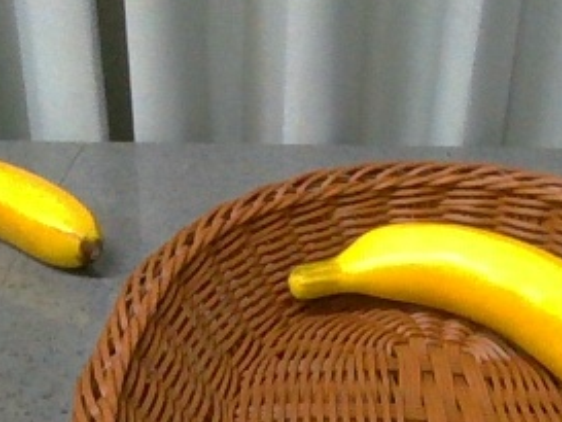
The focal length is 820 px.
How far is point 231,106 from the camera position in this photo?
0.632 metres

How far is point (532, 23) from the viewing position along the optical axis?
615mm

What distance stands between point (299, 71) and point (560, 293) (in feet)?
1.037

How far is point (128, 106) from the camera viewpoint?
627mm

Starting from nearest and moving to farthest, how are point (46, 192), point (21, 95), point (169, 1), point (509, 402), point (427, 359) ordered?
point (509, 402) → point (427, 359) → point (46, 192) → point (169, 1) → point (21, 95)

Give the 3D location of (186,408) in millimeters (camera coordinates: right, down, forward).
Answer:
(-35, 72, 294)

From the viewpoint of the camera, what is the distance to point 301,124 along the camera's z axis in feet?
2.055

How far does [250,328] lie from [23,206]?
0.529 feet

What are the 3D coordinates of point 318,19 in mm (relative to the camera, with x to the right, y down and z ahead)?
(25, -133, 587)

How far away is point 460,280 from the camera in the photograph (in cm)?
36.1

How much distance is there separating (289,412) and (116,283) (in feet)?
0.482

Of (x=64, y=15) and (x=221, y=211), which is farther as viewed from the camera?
(x=64, y=15)

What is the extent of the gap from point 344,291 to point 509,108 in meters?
0.323

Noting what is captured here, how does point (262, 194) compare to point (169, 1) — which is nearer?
point (262, 194)

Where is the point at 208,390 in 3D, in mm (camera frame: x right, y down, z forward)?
(-28, 69, 313)

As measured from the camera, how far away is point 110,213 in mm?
509

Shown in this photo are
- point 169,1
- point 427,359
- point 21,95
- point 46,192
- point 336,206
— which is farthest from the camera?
point 21,95

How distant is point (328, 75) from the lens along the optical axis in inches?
23.90

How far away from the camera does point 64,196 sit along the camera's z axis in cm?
44.7

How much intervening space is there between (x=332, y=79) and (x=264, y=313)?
28.5cm

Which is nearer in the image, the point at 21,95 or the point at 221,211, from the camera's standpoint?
the point at 221,211

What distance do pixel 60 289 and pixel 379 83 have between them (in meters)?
0.314

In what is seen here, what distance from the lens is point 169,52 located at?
596mm
